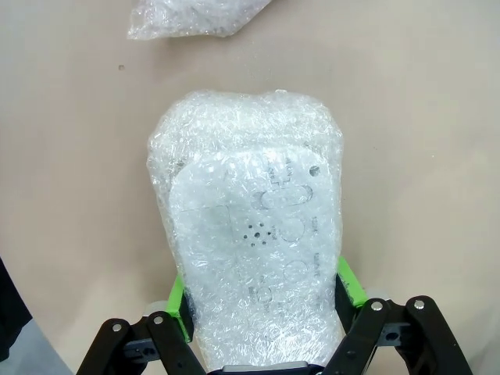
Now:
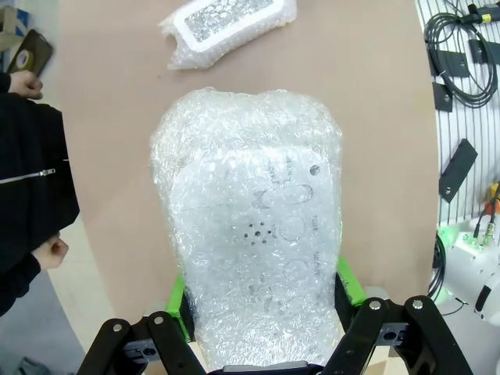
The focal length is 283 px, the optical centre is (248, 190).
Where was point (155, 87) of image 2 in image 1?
[113, 97]
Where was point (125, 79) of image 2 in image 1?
[50, 89]
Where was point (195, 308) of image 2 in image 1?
moved
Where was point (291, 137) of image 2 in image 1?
moved
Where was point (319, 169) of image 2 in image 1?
moved
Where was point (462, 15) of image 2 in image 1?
out of view
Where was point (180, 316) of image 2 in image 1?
on the gripper
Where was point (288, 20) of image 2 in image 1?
out of view
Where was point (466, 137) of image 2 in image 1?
out of view
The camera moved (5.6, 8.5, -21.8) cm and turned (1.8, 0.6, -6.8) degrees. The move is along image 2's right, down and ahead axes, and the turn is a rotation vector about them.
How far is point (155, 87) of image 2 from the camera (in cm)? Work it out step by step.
In image 1: (113, 97)
Lens distortion: too large to triangulate
Depth by eye ~ 37.1 cm
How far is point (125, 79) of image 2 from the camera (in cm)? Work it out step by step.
In image 1: (50, 89)
Lens distortion: too large to triangulate
Depth by eye ~ 36.7 cm
